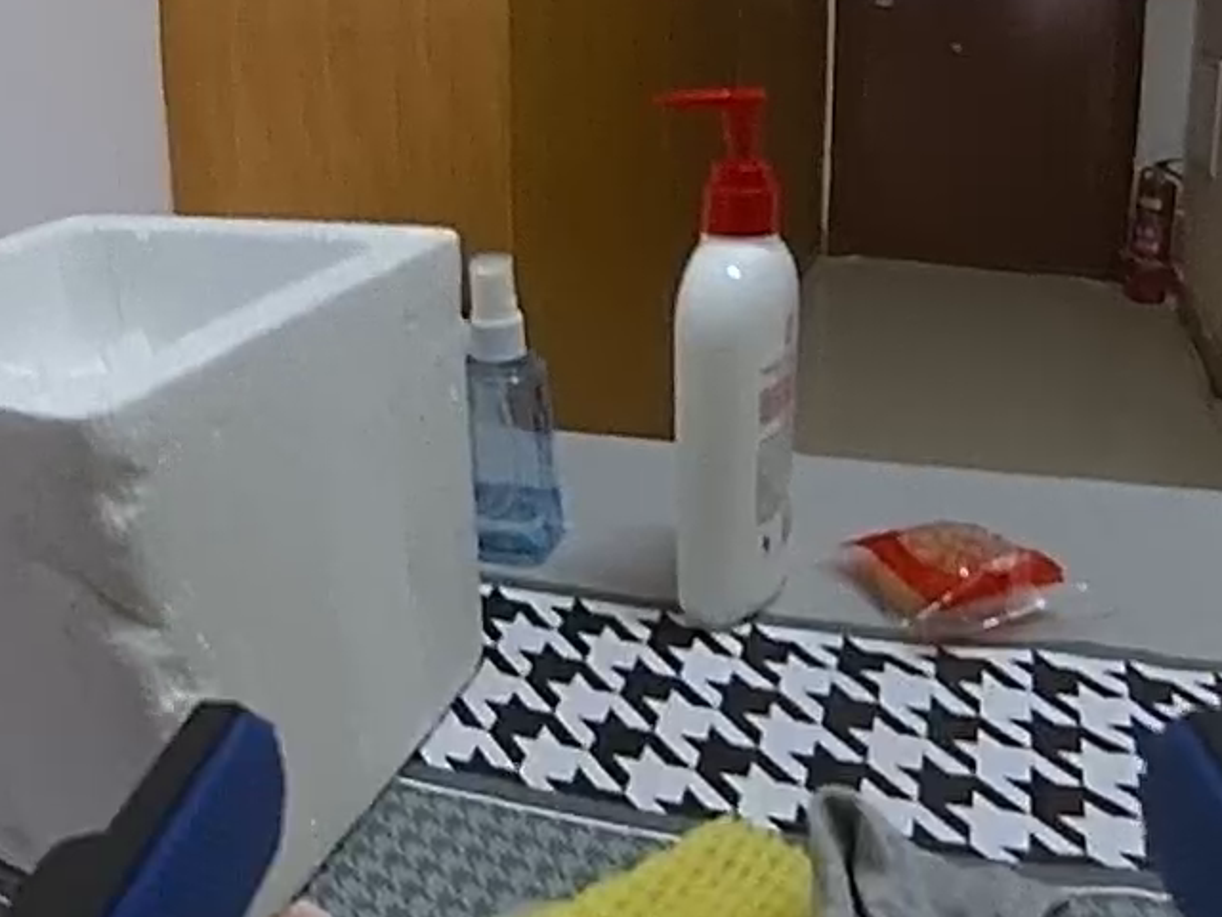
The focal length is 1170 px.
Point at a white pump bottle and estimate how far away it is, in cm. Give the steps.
Pixel: (739, 413)
Endpoints: (672, 356), (798, 353)
Apparent size = √((798 - 672)² + (356 - 353)²) = 126 px
True size ≈ 4.6 cm
Distance = focal length × true size / apparent size = 1170 × 4.6 / 126 = 42.7 cm
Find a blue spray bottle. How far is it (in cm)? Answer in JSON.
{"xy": [510, 442], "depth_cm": 47.7}
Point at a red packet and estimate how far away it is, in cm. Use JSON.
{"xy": [959, 575], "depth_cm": 43.5}
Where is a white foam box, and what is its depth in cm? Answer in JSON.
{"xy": [119, 509], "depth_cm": 22.3}
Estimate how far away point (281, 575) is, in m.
0.282
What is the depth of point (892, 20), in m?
3.676
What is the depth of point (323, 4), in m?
1.488
